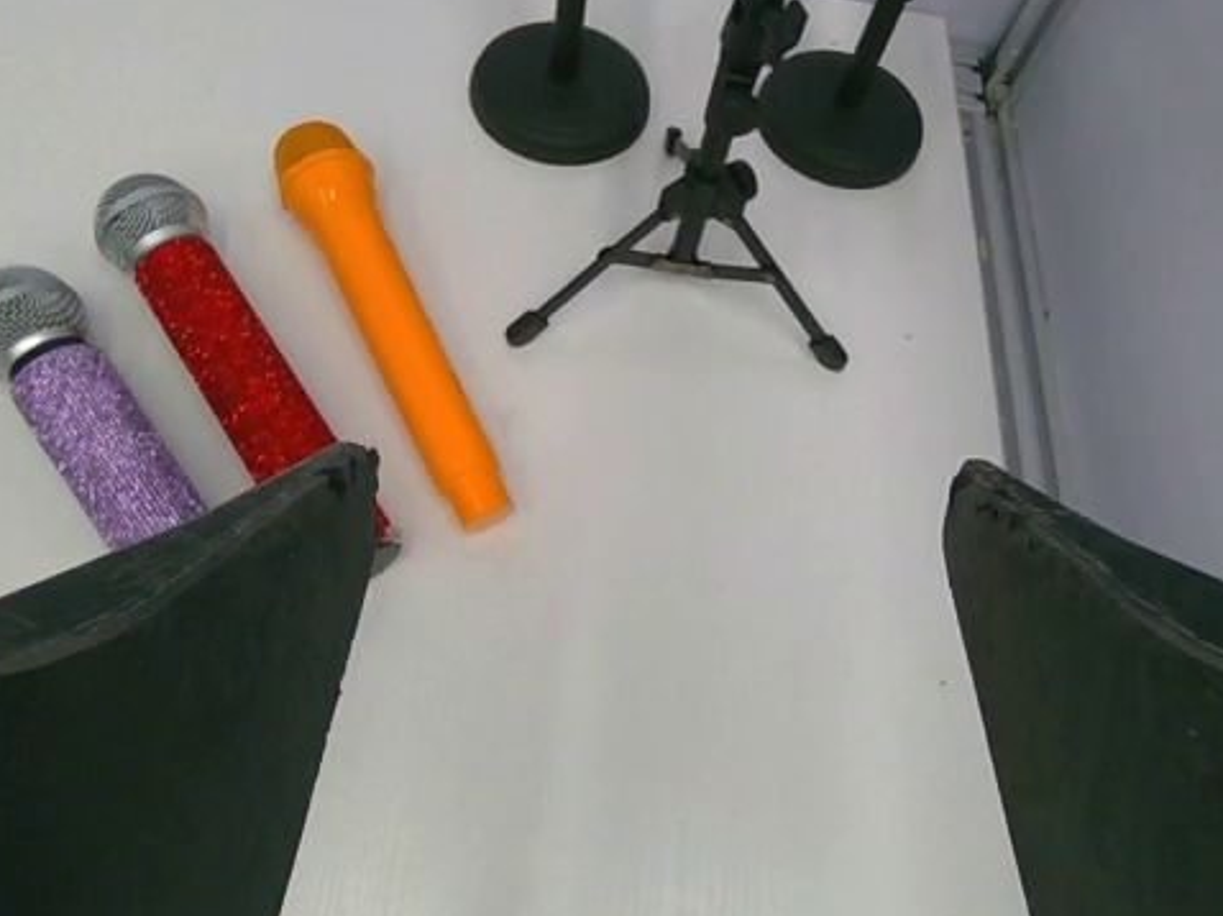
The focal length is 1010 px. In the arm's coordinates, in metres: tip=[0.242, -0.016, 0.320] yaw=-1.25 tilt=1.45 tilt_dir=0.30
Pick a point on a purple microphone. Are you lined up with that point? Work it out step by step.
Purple microphone: pixel (19, 321)
Spot straight below the gripper: (547, 805)
Error right in the image ≈ -0.243 m
Error up in the image ≈ 0.178 m
Image right, in the arm's axes = (cos(yaw), sin(yaw)) = (cos(-1.25), sin(-1.25)) = (0.315, -0.949)
Image up, in the arm's axes = (-sin(yaw), cos(yaw)) = (0.949, 0.315)
Move = error right · image right + error up · image up = -0.243 · (0.315, -0.949) + 0.178 · (0.949, 0.315) = (0.092, 0.287) m
New position = tip + move = (0.242, -0.016) + (0.092, 0.287) = (0.334, 0.271) m
Length of the move = √(0.092² + 0.287²) = 0.301 m
Lined up (within 0.02 m)? 0.301 ≥ 0.02, so no
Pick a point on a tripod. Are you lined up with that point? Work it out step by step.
Tripod: pixel (763, 26)
Spot straight below the gripper: (547, 805)
Error right in the image ≈ 0.056 m
Error up in the image ≈ 0.253 m
Image right, in the arm's axes = (cos(yaw), sin(yaw)) = (cos(-1.25), sin(-1.25)) = (0.315, -0.949)
Image up, in the arm's axes = (-sin(yaw), cos(yaw)) = (0.949, 0.315)
Move = error right · image right + error up · image up = 0.056 · (0.315, -0.949) + 0.253 · (0.949, 0.315) = (0.258, 0.027) m
New position = tip + move = (0.242, -0.016) + (0.258, 0.027) = (0.500, 0.011) m
Length of the move = √(0.258² + 0.027²) = 0.259 m
Lined up (within 0.02 m)? 0.259 ≥ 0.02, so no
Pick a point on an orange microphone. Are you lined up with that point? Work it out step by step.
Orange microphone: pixel (326, 180)
Spot straight below the gripper: (547, 805)
Error right in the image ≈ -0.133 m
Error up in the image ≈ 0.276 m
Image right, in the arm's axes = (cos(yaw), sin(yaw)) = (cos(-1.25), sin(-1.25)) = (0.315, -0.949)
Image up, in the arm's axes = (-sin(yaw), cos(yaw)) = (0.949, 0.315)
Move = error right · image right + error up · image up = -0.133 · (0.315, -0.949) + 0.276 · (0.949, 0.315) = (0.220, 0.213) m
New position = tip + move = (0.242, -0.016) + (0.220, 0.213) = (0.462, 0.197) m
Length of the move = √(0.220² + 0.213²) = 0.306 m
Lined up (within 0.02 m)? 0.306 ≥ 0.02, so no
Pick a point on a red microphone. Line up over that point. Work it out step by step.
Red microphone: pixel (149, 218)
Spot straight below the gripper: (547, 805)
Error right in the image ≈ -0.205 m
Error up in the image ≈ 0.238 m
Image right, in the arm's axes = (cos(yaw), sin(yaw)) = (cos(-1.25), sin(-1.25)) = (0.315, -0.949)
Image up, in the arm's axes = (-sin(yaw), cos(yaw)) = (0.949, 0.315)
Move = error right · image right + error up · image up = -0.205 · (0.315, -0.949) + 0.238 · (0.949, 0.315) = (0.161, 0.270) m
New position = tip + move = (0.242, -0.016) + (0.161, 0.270) = (0.403, 0.254) m
Length of the move = √(0.161² + 0.270²) = 0.314 m
Lined up to begin with (within 0.02 m)? 0.314 ≥ 0.02, so no
